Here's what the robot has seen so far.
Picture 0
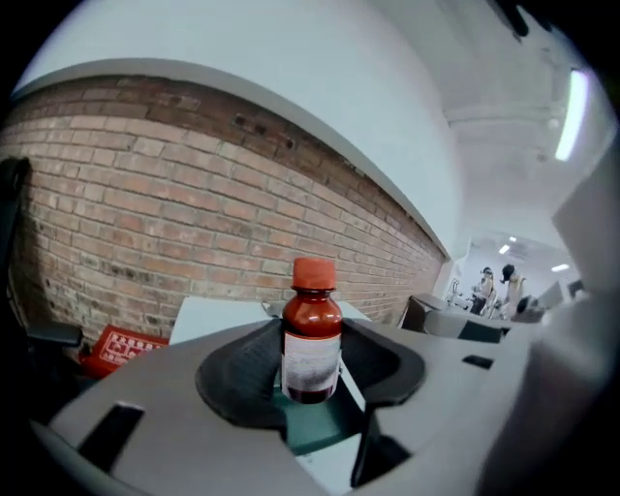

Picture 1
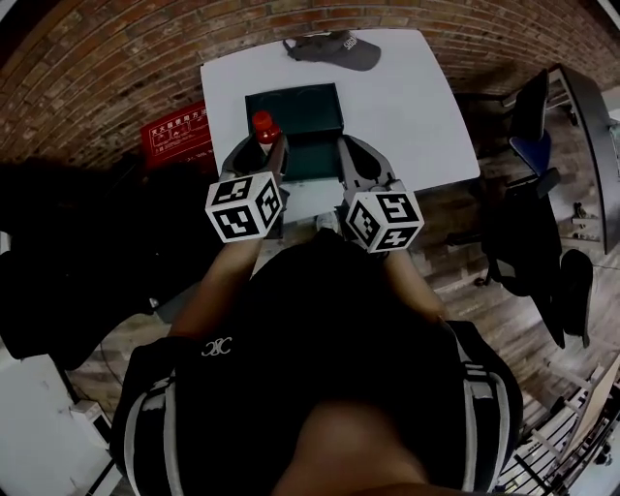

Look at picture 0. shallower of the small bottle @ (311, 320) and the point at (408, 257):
The small bottle @ (311, 320).
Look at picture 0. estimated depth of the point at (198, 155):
35.2 centimetres.
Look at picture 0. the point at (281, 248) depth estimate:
57.5 centimetres.
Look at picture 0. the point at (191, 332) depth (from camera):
30.2 centimetres.
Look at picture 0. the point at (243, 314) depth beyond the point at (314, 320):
37.2 centimetres.
